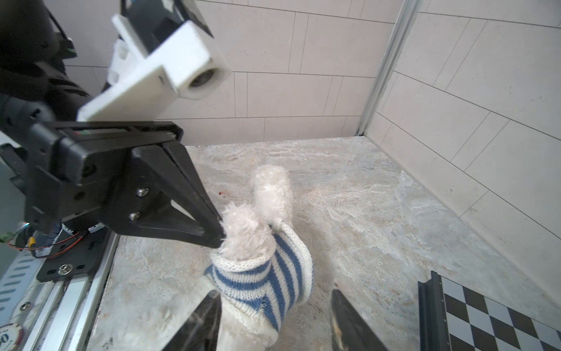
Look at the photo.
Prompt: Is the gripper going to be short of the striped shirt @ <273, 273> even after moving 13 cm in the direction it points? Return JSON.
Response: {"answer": false}

